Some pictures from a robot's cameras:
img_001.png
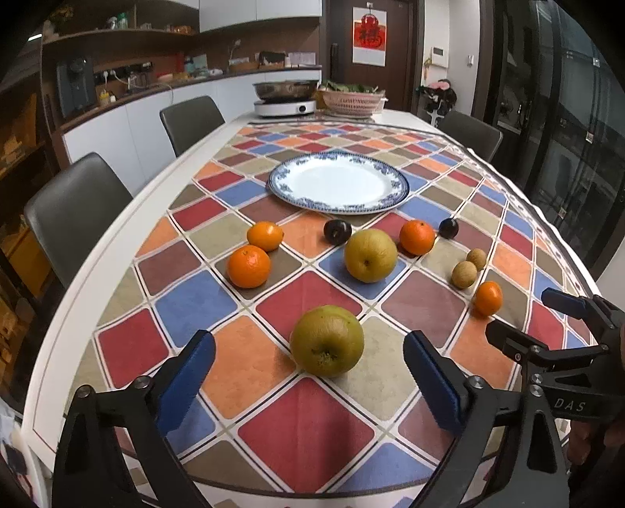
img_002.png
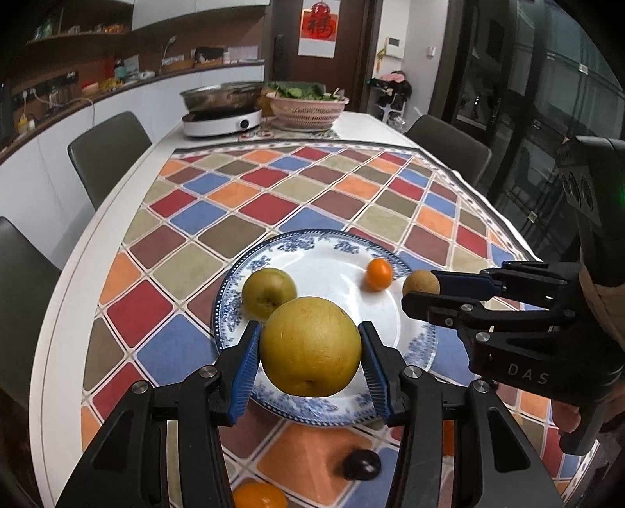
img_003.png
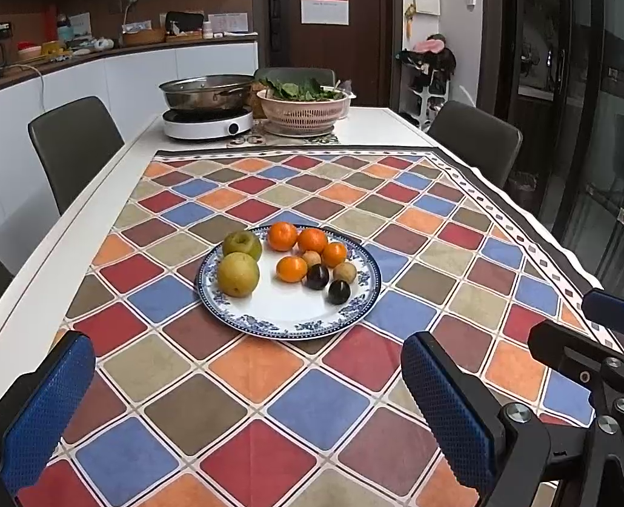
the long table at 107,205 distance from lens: 60 centimeters.
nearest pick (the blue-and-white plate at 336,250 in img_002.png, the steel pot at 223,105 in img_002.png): The blue-and-white plate.
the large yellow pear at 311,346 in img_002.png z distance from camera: 9 centimeters.
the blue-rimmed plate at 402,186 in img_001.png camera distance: 33 centimeters.
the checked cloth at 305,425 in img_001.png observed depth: 13 centimeters.
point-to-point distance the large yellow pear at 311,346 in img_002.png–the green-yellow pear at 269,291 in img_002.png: 11 centimeters.
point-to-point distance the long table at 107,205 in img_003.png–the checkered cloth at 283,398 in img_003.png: 49 centimeters.
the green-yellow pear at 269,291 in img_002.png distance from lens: 20 centimeters.
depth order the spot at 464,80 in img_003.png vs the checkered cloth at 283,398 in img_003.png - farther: The spot at 464,80 in img_003.png.
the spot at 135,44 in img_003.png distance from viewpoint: 174 centimeters.
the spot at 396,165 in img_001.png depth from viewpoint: 43 centimeters.
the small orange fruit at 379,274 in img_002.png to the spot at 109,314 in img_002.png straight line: 30 centimeters.
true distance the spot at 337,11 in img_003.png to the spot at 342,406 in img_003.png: 255 centimeters.
